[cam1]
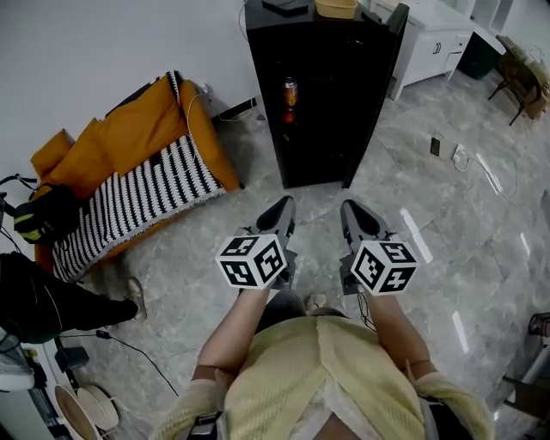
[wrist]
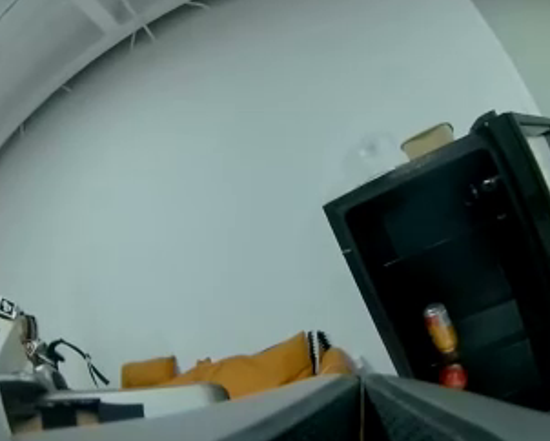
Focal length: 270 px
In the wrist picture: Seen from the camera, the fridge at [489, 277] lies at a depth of 60 cm.
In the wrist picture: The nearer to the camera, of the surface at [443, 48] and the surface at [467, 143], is the surface at [467, 143].
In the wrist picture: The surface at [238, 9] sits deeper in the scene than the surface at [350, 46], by 23 cm.
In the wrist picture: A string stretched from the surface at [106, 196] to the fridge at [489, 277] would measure 194 cm.
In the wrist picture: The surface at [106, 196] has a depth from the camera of 164 cm.
